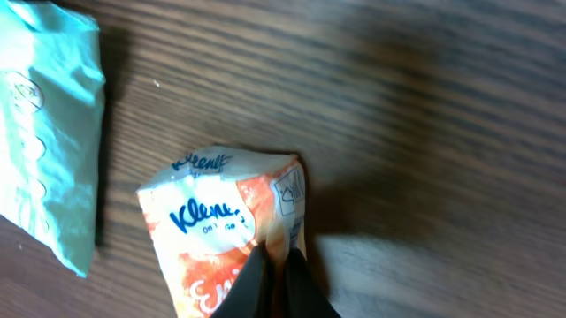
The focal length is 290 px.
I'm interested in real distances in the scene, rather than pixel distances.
Tell me the distance between point x=348, y=102 and point x=121, y=132. -> 9.5 centimetres.
What's the length of the vector from point x=203, y=276 to point x=430, y=39? -> 9.7 centimetres.
distance from camera to point x=430, y=39? -> 7.5 centimetres.
